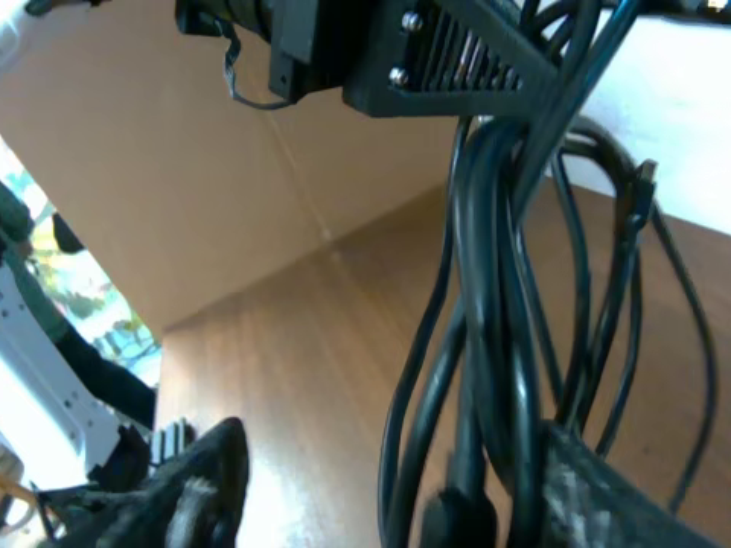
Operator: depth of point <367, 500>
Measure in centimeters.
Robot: 50.3
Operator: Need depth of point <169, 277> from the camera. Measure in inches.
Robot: 39.4
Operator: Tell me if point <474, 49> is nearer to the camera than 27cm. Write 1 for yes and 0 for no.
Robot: 1
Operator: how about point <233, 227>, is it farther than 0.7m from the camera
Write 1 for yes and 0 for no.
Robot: 1
